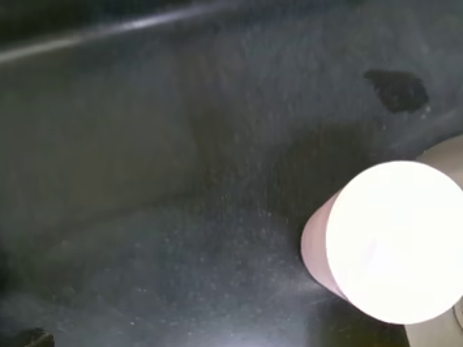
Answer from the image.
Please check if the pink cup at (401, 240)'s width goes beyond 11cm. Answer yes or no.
no
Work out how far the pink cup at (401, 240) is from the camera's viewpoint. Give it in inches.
~7.7in
